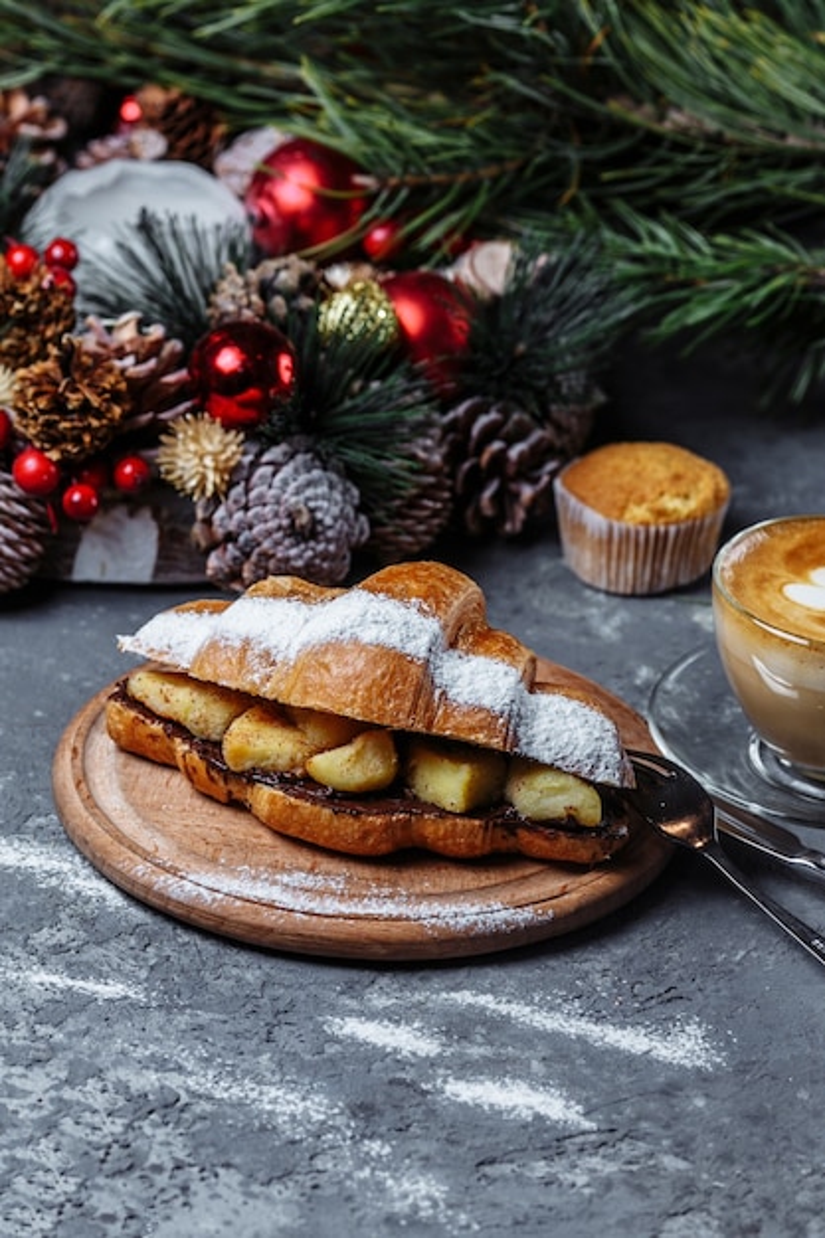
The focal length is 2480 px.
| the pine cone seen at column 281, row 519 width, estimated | 6.4 cm |
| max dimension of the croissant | 17.1 cm |
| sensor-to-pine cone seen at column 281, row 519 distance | 94.4 cm |
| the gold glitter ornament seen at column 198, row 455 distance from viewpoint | 94.4 cm |
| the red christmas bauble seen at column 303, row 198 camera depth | 109.7 cm |
